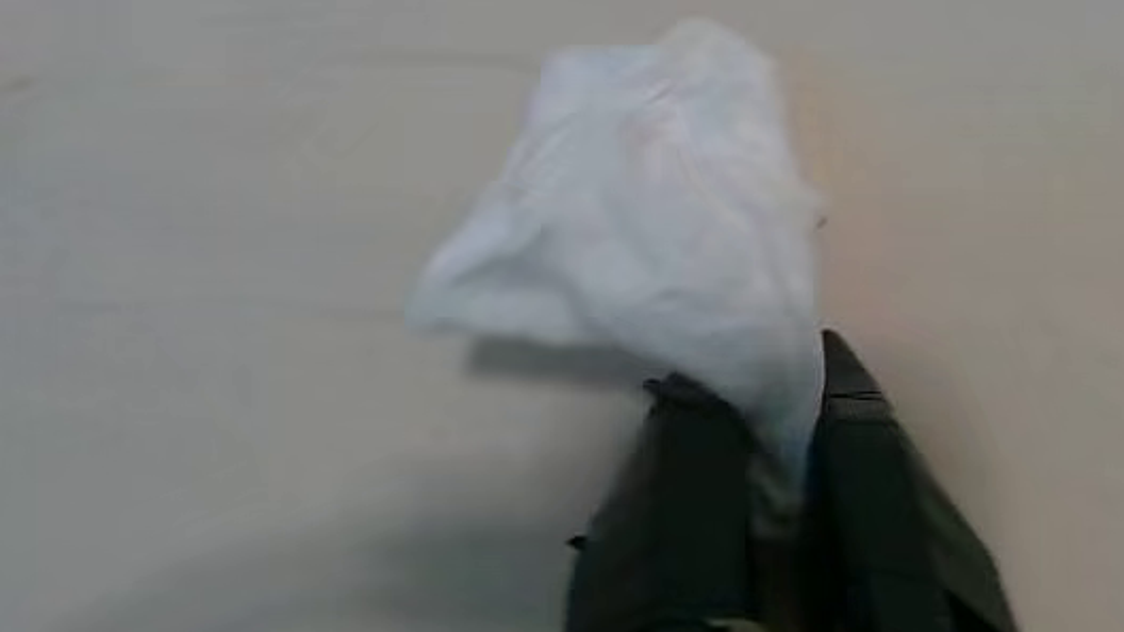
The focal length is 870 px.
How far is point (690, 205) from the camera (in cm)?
9.3
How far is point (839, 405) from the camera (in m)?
0.07
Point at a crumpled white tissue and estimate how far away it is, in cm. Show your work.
Pixel: (637, 224)
Endpoints: (622, 354), (758, 49)
Apparent size = sqrt((758 - 622)^2 + (354 - 49)^2) = 334 px
Real size: about 3.6 cm
Distance = focal length * real size / apparent size = 870 * 3.6 / 334 = 9.4 cm
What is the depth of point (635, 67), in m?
0.09
